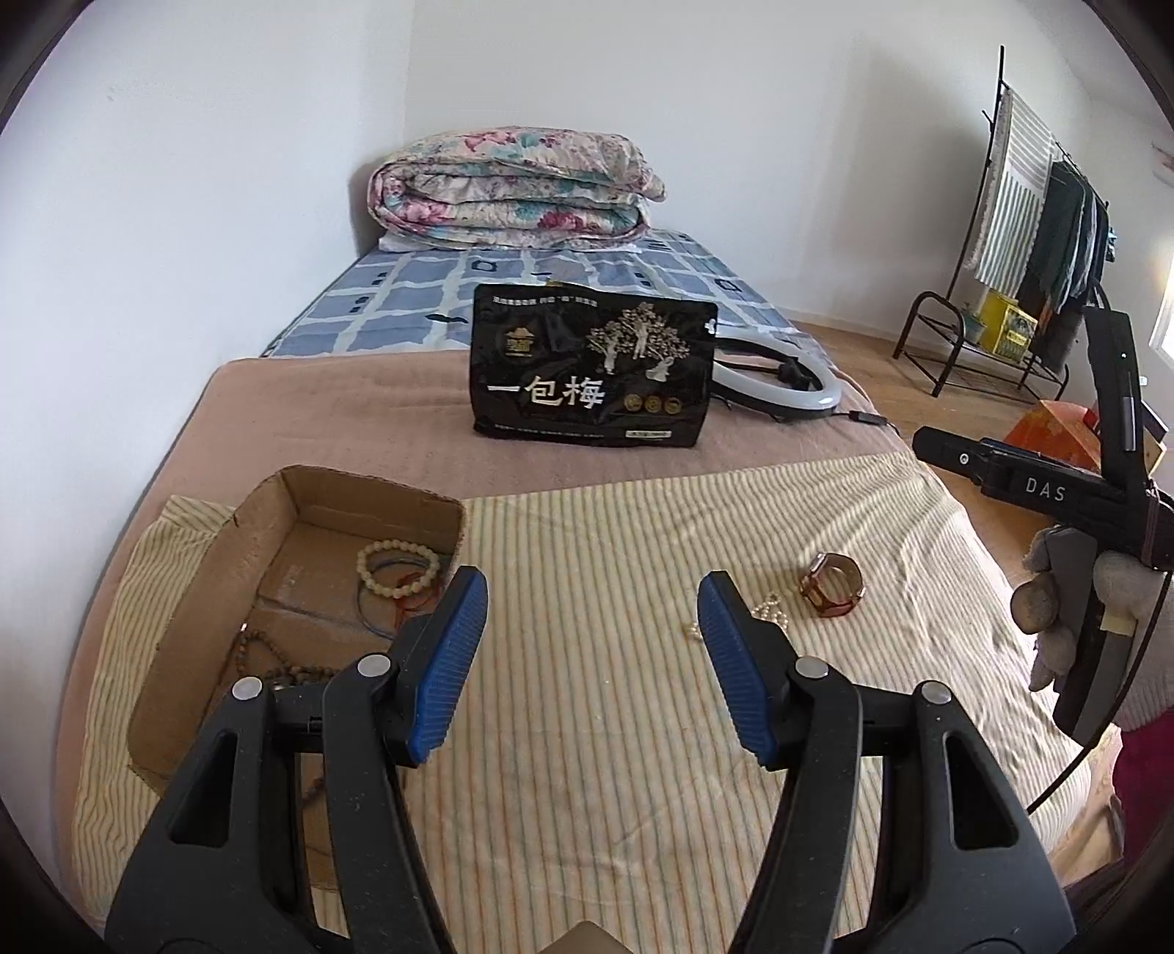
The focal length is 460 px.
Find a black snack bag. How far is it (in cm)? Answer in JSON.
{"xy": [564, 362], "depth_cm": 42.1}
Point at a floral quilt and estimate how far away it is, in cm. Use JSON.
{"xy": [511, 187], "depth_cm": 94.6}
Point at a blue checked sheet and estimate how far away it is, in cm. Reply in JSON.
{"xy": [393, 299], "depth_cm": 74.8}
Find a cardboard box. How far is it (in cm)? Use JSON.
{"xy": [275, 571], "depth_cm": 28.1}
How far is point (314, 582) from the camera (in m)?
0.284
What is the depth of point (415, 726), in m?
0.064
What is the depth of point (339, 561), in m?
0.301
